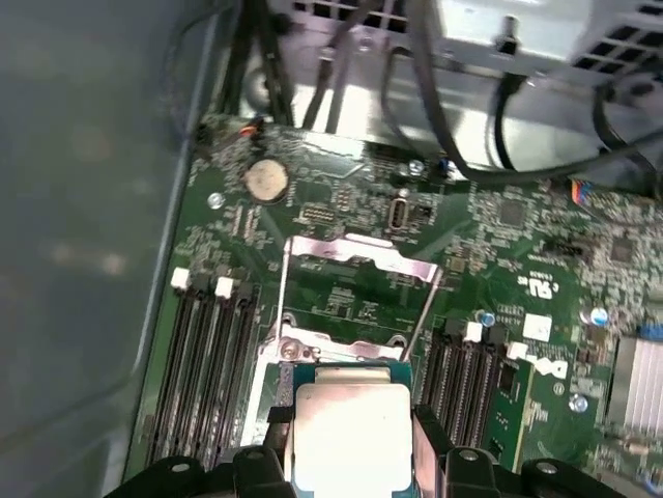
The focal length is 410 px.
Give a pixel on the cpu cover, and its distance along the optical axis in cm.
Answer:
[337, 249], 19.9 cm

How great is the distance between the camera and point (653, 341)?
0.640ft

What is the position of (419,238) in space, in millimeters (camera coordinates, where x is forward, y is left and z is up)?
(204, -45, 8)

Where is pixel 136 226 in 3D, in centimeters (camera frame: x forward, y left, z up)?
(17.0, 8.0, 1.1)

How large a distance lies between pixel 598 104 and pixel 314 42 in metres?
0.15

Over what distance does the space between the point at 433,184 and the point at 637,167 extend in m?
0.11

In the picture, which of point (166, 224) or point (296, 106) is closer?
point (166, 224)

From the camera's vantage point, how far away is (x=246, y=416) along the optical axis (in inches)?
7.80

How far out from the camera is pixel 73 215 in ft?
0.42

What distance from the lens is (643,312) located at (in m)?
0.20

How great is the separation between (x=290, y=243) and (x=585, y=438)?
173mm

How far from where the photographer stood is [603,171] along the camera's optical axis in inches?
8.56

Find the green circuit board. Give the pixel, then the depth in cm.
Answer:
(539, 239), 20.5 cm

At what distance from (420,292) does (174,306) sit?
12.1 centimetres

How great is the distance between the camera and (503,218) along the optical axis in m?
0.20

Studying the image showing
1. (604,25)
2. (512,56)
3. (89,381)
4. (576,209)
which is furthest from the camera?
(576,209)

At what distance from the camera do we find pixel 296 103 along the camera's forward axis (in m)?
0.22

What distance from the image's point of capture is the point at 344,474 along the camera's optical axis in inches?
5.79

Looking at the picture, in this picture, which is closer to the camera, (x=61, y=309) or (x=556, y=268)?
(x=61, y=309)
